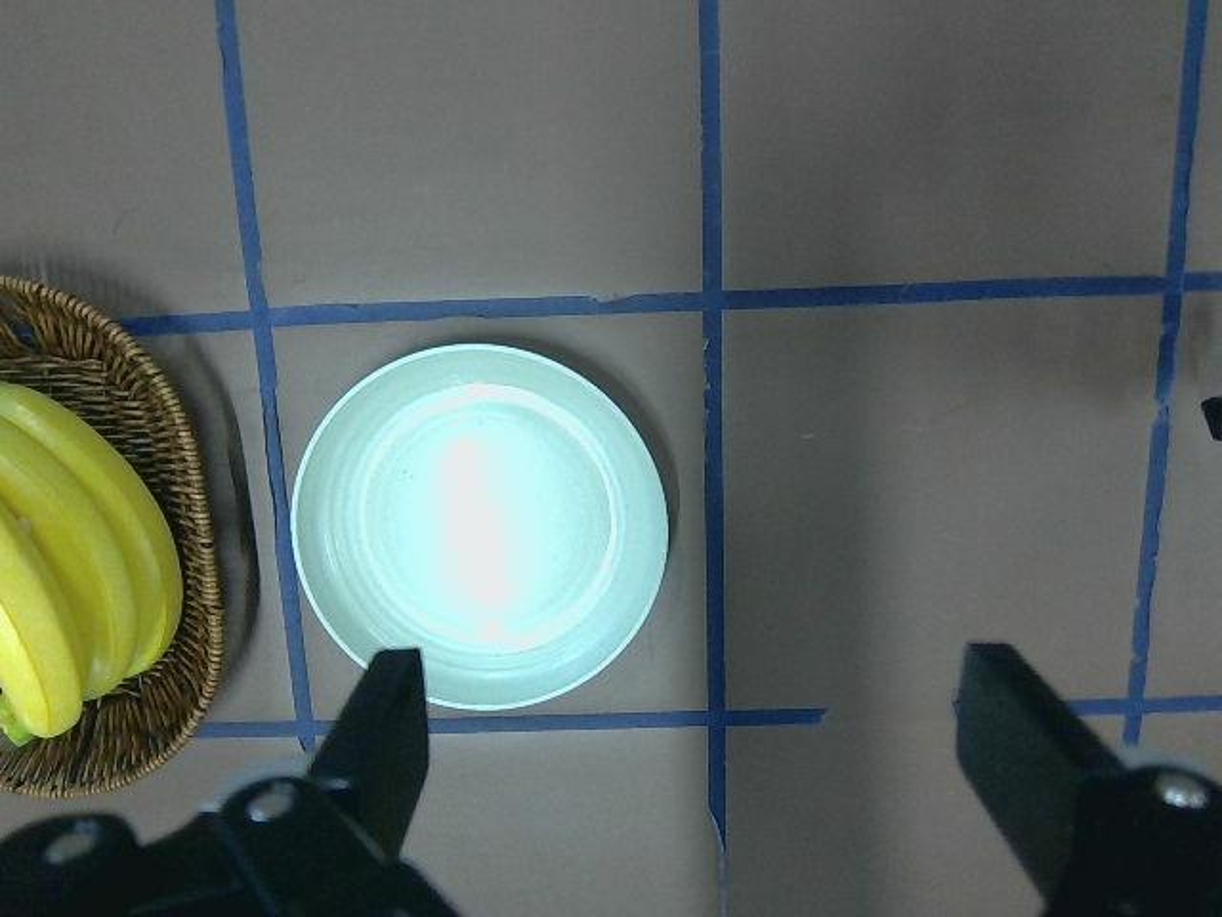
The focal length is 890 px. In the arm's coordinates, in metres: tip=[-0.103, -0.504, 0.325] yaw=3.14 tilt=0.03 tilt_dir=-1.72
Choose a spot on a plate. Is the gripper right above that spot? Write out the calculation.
Plate: at (482, 526)
Going straight down, the gripper lands at: (659, 423)
Offset right in the picture ≈ -0.097 m
Offset up in the picture ≈ -0.054 m
Picture right, in the arm's axes = (cos(yaw), sin(yaw)) = (cos(3.14), sin(3.14)) = (-1.000, 0.002)
Picture up, in the arm's axes = (-sin(yaw), cos(yaw)) = (-0.002, -1.000)
Move = offset right · picture right + offset up · picture up = -0.097 · (-1.000, 0.002) + (-0.054) · (-0.002, -1.000) = (0.097, 0.054) m
Goal = tip + move = (-0.103, -0.504) + (0.097, 0.054) = (-0.006, -0.450) m
Distance to move = √(0.097² + 0.054²) = 0.111 m
Lined up (within 0.02 m)? 0.111 ≥ 0.02, so no
